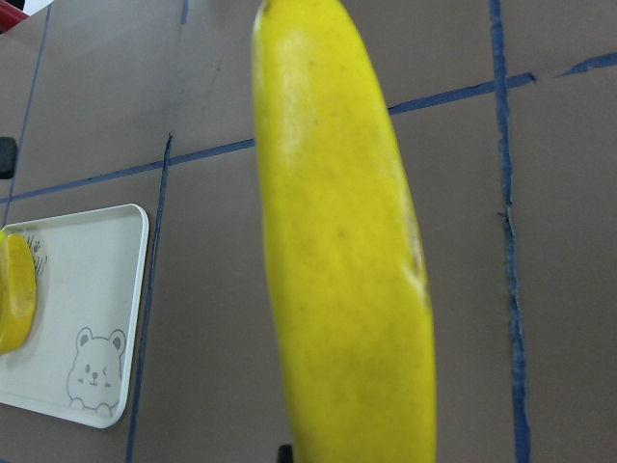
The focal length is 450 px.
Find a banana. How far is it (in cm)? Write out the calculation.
Location: (348, 284)
Edges: (265, 241), (416, 222)
Apparent size = √((416 − 265)² + (241 − 222)²) = 152 px
Actual size ≈ 4.4 cm
Depth = focal length × actual size / apparent size = 450 × 4.4 / 152 = 13.0 cm
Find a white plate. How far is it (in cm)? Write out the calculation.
Location: (69, 371)
Edges: (71, 420), (76, 214)
Apparent size = √((76 − 71)² + (420 − 214)²) = 206 px
Actual size ≈ 27.9 cm
Depth = focal length × actual size / apparent size = 450 × 27.9 / 206 = 60.9 cm
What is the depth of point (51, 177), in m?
0.723
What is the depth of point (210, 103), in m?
0.554
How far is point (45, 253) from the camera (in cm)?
67.9
